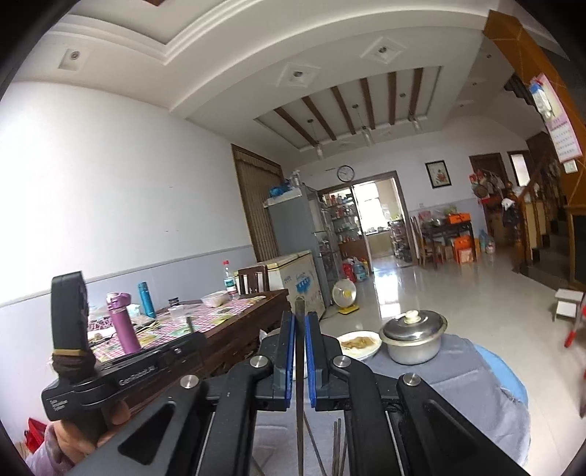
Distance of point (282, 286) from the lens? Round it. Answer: about 2.0m
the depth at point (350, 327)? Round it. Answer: about 2.4m
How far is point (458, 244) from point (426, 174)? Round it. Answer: about 1.6m
